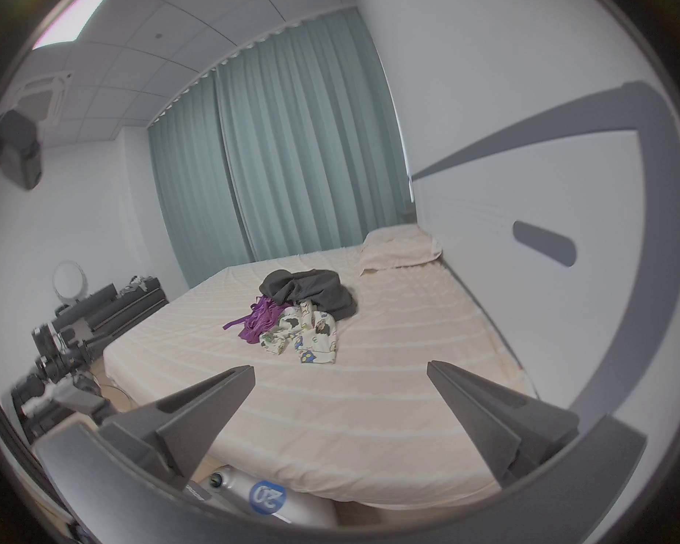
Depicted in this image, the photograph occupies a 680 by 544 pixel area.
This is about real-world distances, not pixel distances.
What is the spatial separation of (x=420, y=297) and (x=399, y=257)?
0.311 m

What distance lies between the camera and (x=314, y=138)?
4.950 ft

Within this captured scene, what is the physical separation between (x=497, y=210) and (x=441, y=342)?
0.337m

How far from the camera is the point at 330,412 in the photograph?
0.325 m

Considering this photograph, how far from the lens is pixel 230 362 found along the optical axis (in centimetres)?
51.2

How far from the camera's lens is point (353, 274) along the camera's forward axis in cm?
96.1

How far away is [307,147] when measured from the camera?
61.23 inches

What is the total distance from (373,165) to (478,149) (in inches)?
55.54

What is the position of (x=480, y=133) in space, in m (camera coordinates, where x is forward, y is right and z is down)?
(0.310, 0.323, -0.316)

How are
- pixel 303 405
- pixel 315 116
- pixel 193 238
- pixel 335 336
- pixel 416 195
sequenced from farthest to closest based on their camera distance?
1. pixel 193 238
2. pixel 315 116
3. pixel 416 195
4. pixel 335 336
5. pixel 303 405

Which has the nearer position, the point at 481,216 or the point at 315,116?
the point at 481,216

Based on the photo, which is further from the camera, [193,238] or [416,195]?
[193,238]

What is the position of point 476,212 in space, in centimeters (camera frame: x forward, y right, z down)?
(42.7, 36.4, -15.8)

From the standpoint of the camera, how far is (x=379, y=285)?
792mm

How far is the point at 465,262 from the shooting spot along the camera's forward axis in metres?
0.557

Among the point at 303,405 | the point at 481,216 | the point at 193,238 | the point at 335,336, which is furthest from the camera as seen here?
the point at 193,238

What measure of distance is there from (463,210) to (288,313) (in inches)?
25.73

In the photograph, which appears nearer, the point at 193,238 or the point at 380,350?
the point at 380,350

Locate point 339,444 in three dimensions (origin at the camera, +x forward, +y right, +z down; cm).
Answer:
(26.1, 0.1, 30.2)

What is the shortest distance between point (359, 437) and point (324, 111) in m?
2.085

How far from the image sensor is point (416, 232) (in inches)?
44.80

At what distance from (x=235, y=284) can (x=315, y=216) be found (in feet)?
3.176

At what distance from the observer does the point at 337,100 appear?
4.441 ft
